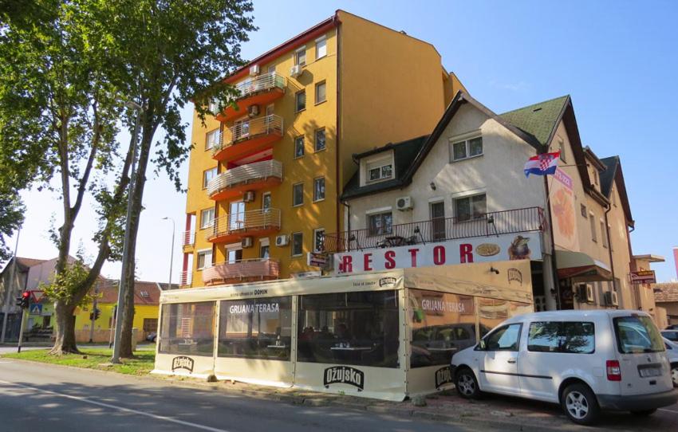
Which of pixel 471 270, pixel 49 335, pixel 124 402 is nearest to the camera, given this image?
pixel 124 402

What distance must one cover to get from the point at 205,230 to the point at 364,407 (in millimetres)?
24885

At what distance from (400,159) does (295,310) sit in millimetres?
13238

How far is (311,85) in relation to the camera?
93.2ft

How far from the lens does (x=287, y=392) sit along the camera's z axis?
39.9 ft

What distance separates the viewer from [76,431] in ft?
25.1

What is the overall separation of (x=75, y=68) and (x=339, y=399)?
64.3 ft

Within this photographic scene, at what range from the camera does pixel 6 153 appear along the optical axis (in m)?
24.8

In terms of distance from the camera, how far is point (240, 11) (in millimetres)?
24797

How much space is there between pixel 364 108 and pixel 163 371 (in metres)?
17.7

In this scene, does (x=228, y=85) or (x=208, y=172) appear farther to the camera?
(x=208, y=172)

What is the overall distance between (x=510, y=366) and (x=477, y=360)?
96 cm

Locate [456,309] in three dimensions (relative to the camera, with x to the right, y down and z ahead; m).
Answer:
(3.08, 2.45, 12.68)

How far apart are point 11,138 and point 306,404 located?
22702 mm

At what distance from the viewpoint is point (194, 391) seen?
43.0ft

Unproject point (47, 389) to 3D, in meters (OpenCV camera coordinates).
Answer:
(-7.74, 4.61, 12.88)

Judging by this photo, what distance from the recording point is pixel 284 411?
1007 centimetres

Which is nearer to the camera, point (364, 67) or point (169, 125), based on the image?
point (169, 125)

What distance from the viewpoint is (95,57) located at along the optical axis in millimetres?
21781

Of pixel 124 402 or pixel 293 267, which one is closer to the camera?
pixel 124 402

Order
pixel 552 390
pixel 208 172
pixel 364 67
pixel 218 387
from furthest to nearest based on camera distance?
pixel 208 172 > pixel 364 67 > pixel 218 387 > pixel 552 390

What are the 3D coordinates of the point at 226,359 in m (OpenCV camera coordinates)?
(-3.39, 4.32, 14.56)

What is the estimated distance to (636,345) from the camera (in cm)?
840
